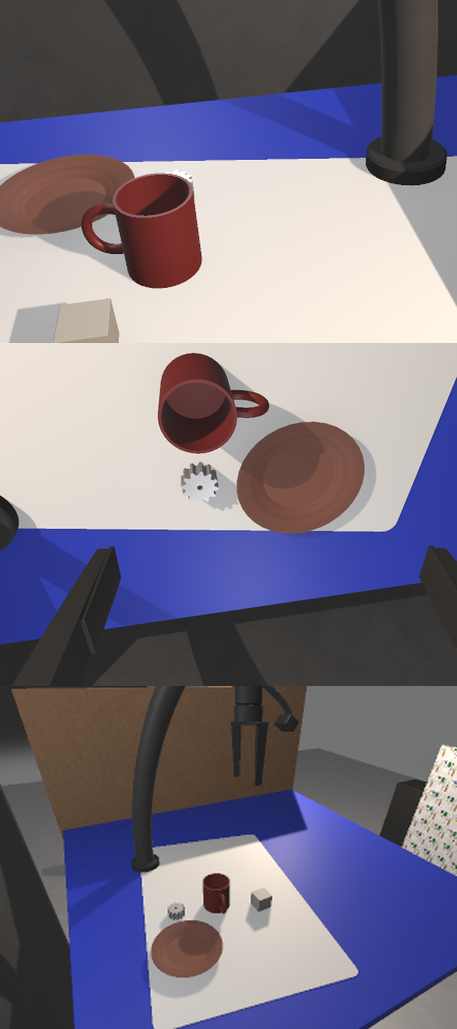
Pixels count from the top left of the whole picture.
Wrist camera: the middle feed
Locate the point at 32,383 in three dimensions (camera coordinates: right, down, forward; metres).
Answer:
(-0.199, -0.132, 0.434)

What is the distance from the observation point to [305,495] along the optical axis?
1.787 feet

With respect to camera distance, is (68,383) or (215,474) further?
(215,474)

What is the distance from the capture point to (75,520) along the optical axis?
53.9 centimetres

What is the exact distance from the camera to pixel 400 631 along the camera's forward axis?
776 mm

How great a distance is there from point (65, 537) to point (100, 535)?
0.04 metres

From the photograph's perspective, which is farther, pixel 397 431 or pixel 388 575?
pixel 388 575

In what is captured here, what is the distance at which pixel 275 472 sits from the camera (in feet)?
1.71

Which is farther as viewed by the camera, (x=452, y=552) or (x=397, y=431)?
(x=452, y=552)

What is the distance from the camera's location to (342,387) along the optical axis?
465mm

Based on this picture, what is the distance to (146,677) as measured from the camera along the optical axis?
751mm

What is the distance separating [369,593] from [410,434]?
0.44m

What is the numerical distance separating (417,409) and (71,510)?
44.2cm

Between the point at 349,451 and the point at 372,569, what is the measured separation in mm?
240

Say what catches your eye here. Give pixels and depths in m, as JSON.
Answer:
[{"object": "mug", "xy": [201, 405], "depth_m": 0.459}, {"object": "plate", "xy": [300, 477], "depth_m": 0.528}, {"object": "gear", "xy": [199, 482], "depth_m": 0.495}]

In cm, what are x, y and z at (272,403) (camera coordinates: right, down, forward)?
(5.0, -12.6, 46.9)

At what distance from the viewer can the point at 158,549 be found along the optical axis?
583mm

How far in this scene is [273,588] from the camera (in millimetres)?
655
